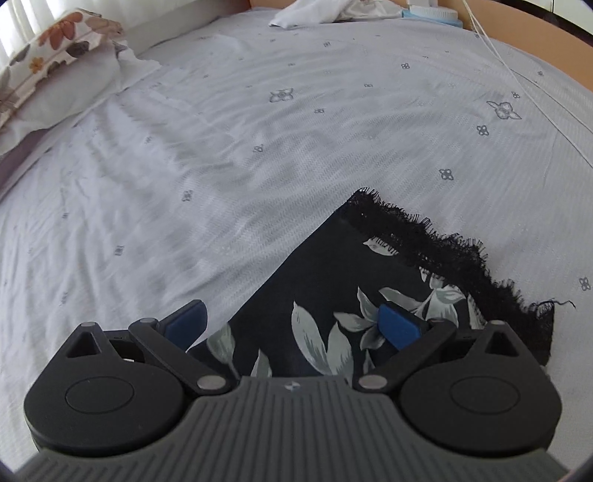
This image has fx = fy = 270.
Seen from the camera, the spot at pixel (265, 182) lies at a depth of 223 millimetres.
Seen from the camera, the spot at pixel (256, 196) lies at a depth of 215 millimetres.
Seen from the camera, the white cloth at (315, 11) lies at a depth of 498 millimetres.
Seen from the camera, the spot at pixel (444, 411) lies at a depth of 42 millimetres.
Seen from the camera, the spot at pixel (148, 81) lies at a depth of 538 millimetres.
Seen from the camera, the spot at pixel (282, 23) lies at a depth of 531 millimetres.
